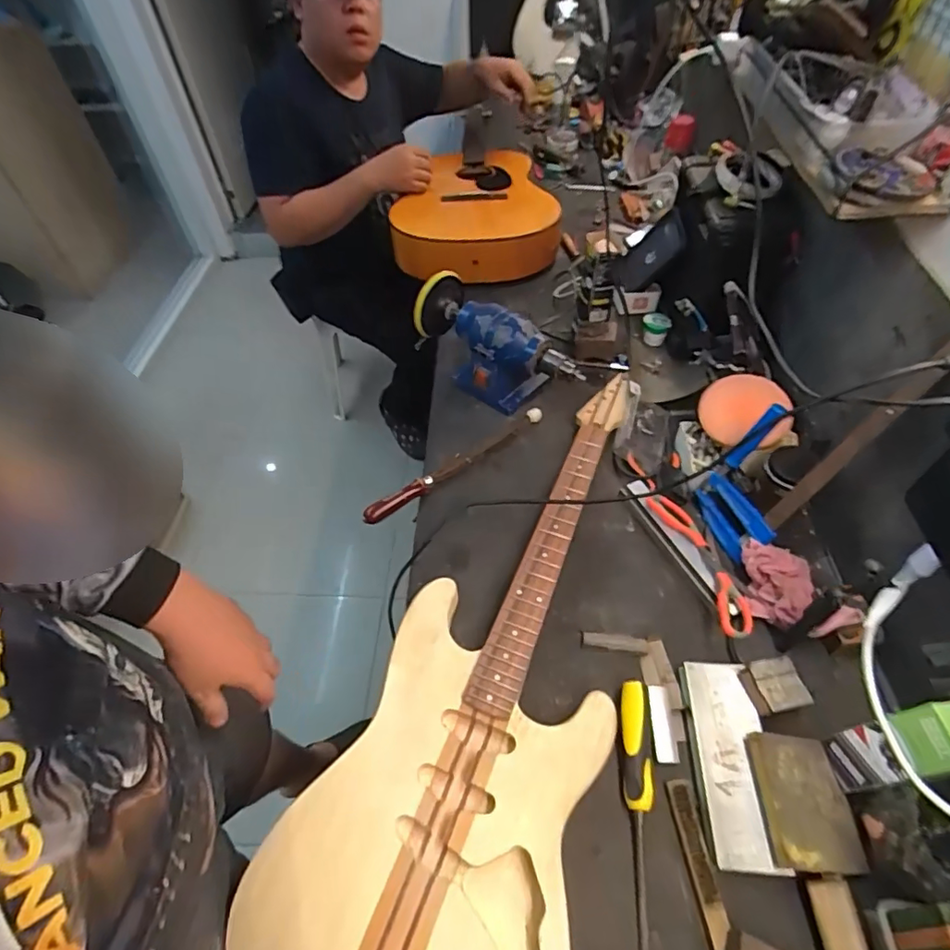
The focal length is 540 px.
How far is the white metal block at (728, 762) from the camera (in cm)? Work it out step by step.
Endpoints: (709, 663), (757, 874)
Actual size ≈ 23.3 cm
Size in pixels = √((757 − 709)² + (874 − 663)²) = 216 px
Distance from the camera = focal length × actual size ÷ size in pixels = 540 × 23.3 ÷ 216 = 58.2 cm
